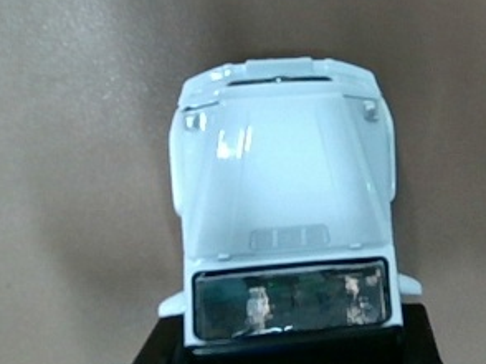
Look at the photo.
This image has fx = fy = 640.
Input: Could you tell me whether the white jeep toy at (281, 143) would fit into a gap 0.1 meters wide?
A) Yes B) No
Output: A)
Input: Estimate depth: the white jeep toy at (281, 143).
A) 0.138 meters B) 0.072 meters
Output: A)
